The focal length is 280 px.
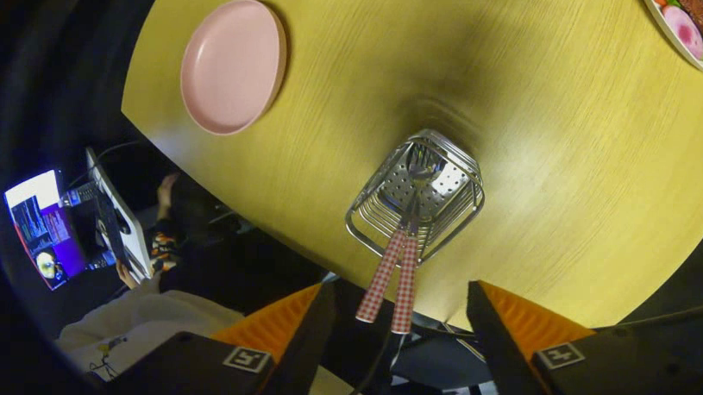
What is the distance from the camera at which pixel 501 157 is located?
0.244 m

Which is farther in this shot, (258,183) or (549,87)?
(258,183)

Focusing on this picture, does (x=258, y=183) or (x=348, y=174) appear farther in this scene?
(x=258, y=183)

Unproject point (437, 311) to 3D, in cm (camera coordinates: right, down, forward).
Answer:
(11.2, 18.5, 35.1)

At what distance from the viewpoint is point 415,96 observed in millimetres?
256

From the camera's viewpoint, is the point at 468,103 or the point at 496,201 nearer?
the point at 468,103

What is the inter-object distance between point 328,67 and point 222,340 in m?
0.296

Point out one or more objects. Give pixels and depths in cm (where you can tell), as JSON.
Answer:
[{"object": "wooden table", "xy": [535, 117], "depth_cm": 21.5}, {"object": "yellow table", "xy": [578, 143], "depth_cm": 20.4}, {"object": "wire cutlery holder", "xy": [416, 193]}]

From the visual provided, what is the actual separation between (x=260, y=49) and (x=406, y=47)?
0.603 ft

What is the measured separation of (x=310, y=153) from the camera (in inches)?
12.99

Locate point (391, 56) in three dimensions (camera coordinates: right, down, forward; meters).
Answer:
(0.034, -0.162, 0.249)

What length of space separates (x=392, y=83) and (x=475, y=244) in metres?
0.220

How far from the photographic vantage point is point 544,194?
0.238 metres

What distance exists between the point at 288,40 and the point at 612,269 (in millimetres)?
516

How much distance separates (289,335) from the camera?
97mm

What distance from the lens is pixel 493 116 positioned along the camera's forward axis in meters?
0.232

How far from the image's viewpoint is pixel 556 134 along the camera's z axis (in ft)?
0.691

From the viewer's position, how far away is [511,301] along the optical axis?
10.7 centimetres
